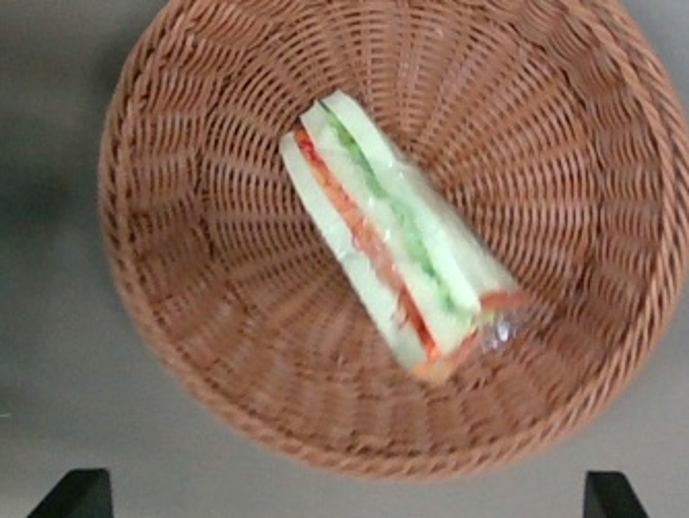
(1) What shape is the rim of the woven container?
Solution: Its rim is round.
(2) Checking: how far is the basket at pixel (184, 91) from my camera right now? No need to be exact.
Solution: 16 in
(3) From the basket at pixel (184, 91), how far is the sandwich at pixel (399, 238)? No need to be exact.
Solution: 5 in
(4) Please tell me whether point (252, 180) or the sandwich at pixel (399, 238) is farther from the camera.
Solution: point (252, 180)
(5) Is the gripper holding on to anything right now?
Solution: No, the two dark fingers at the bottom are apart with nothing between them.
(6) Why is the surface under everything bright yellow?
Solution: The surface isn't yellow; it's grey.
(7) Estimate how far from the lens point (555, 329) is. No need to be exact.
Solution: 17 in
